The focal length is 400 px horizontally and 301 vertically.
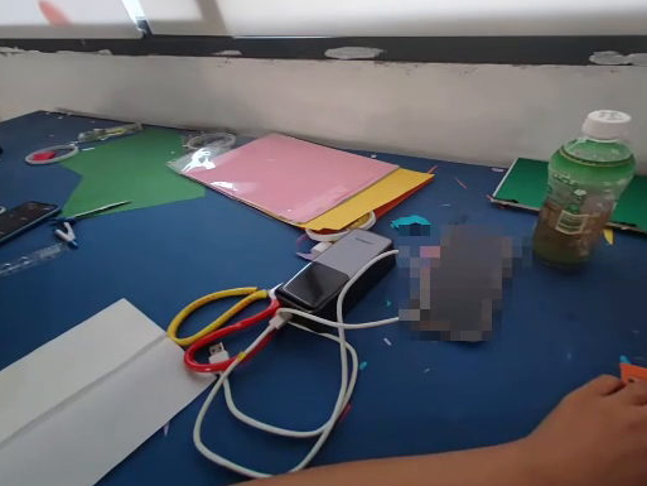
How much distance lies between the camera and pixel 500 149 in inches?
22.99

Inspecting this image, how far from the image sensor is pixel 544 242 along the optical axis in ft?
1.325

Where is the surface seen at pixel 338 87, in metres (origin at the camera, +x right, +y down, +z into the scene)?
(0.024, -0.345, 0.620)

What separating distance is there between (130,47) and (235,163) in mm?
467

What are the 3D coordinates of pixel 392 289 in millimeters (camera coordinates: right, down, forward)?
(74, 62, 442)

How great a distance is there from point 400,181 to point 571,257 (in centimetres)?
26.5

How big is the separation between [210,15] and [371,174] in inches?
18.95

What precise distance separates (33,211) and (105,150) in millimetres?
256

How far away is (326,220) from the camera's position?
52.2 centimetres

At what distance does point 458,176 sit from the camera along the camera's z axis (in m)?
0.582

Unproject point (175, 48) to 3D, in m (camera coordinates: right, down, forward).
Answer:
(-0.304, -0.515, 0.743)

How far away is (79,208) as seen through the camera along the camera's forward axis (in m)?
0.657

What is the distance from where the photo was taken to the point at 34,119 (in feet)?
3.758

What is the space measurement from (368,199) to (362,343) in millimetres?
248

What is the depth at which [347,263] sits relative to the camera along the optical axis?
0.411 meters

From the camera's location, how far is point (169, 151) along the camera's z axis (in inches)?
30.95

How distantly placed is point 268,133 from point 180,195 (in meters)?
0.283

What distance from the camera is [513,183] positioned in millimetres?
531
